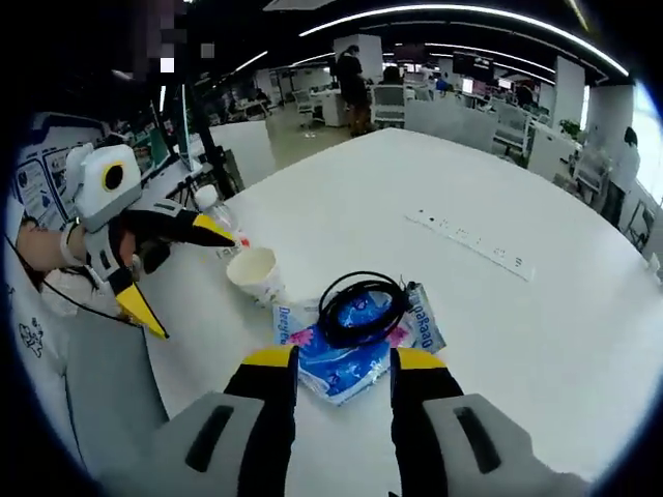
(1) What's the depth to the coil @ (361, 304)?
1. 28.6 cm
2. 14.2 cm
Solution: 1
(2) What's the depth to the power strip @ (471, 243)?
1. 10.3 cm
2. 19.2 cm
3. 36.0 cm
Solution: 3
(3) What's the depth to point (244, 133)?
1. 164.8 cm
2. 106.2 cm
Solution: 1
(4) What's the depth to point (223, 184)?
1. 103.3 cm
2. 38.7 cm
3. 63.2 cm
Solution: 3
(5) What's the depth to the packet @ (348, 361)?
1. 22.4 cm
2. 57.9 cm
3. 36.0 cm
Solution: 1
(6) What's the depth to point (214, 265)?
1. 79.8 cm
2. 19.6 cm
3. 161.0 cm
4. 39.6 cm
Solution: 4
